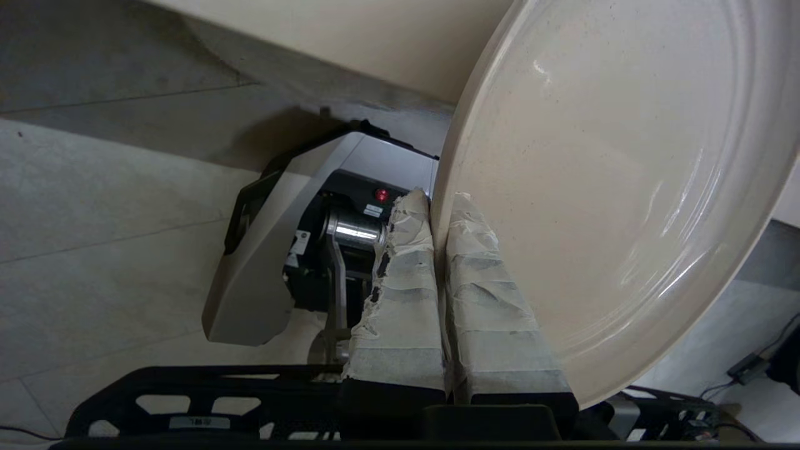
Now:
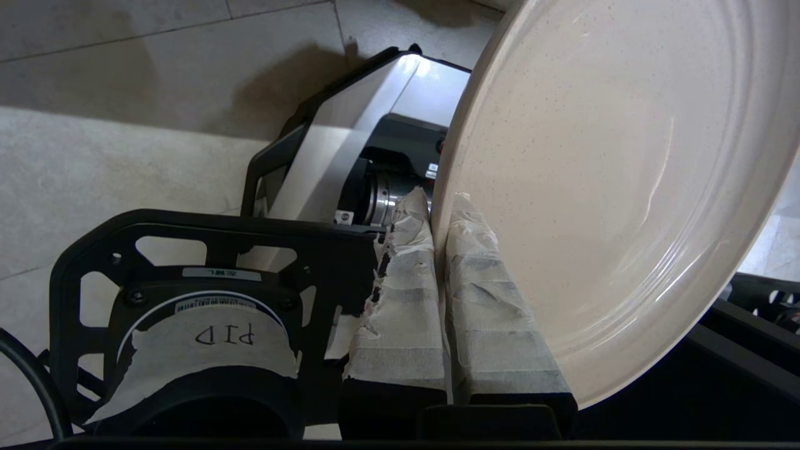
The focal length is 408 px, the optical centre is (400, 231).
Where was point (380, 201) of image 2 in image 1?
[330, 226]
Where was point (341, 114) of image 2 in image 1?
[305, 166]
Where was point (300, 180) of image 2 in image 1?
[273, 208]
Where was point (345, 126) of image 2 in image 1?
[307, 174]
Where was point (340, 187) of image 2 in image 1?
[300, 215]
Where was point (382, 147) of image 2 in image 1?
[333, 190]
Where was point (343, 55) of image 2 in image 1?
[318, 116]
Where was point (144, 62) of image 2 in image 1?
[172, 111]
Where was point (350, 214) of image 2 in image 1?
[307, 233]
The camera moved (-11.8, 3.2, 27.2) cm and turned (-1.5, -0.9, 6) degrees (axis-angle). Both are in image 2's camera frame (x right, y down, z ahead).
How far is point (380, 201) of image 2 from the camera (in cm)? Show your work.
In image 1: (330, 226)
Lens distortion: small
With the camera's turn undone = (330, 226) rotated by (1.5, 0.9, -6) degrees = (336, 222)
Shift in x = 336 − 380 = -44 px
Pixels from centre = 336 − 400 = -64 px
Depth = (focal length × move right − pixels from centre × move ahead) ÷ shift = (408 × (-11.8) − (-64) × 27.2) ÷ (-44) = (-4814.4 − (-1740.8)) ÷ (-44) = -3073.6 ÷ (-44) = 69.9 cm
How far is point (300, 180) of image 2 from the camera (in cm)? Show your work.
In image 1: (273, 208)
Lens distortion: small
With the camera's turn undone = (273, 208) rotated by (1.5, 0.9, -6) degrees = (278, 210)
Shift in y = 210 − 180 = 30 px
Pixels from centre = 210 − 231 = -21 px
Depth = (focal length × move down − pixels from centre × move ahead) ÷ shift = (408 × 3.2 − (-21) × 27.2) ÷ 30 = (1305.6 − (-571.2)) ÷ 30 = 1876.8 ÷ 30 = 62.6 cm
